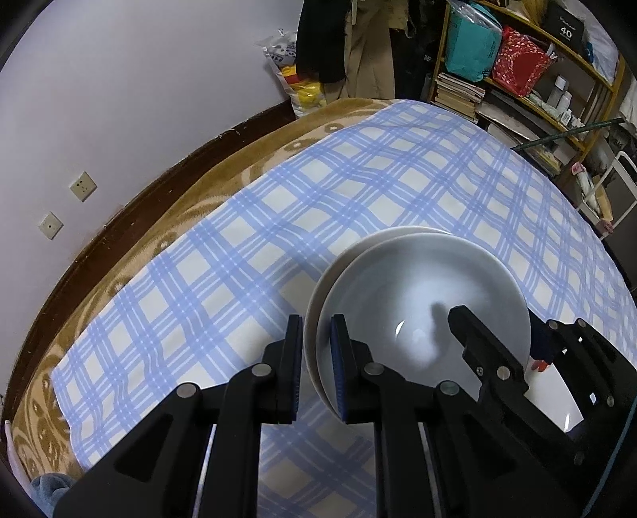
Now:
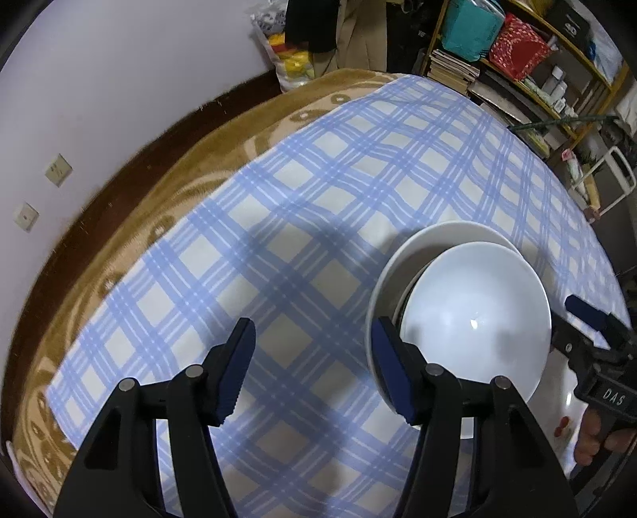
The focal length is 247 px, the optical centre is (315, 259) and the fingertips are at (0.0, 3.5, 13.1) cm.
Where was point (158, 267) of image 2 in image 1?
[159, 274]
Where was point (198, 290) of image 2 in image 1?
[188, 294]
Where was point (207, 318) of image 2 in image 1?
[193, 319]
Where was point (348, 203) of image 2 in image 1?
[323, 222]
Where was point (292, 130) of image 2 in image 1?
[283, 158]
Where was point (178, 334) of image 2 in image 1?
[168, 330]
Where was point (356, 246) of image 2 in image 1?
[323, 259]
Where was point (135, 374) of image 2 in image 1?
[130, 362]
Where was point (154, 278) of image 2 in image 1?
[154, 283]
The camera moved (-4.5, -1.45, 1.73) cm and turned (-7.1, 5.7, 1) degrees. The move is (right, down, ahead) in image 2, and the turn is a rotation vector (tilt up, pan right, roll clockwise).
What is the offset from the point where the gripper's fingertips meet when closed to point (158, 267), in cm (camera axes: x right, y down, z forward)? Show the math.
Match in image 1: (159, 274)
Lens distortion: too large to triangulate
Depth: about 18.3 cm
Right of the camera: about -13.6 cm
Down from the camera: about 0.6 cm
From the fingertips = (right, down, depth) - fingertips = (-13.6, 0.6, 18.3) - (0.0, 3.5, 13.1) = (-13.6, -2.9, 5.2) cm
Is that point where the fingertips would close? no
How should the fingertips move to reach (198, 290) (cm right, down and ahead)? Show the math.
Match in image 1: (188, 294)
Lens distortion: too large to triangulate
Depth: about 17.9 cm
Right of the camera: about -9.3 cm
Down from the camera: about 2.4 cm
From the fingertips = (right, down, depth) - fingertips = (-9.3, 2.4, 17.9) - (0.0, 3.5, 13.1) = (-9.3, -1.1, 4.8) cm
Is that point where the fingertips would close? no
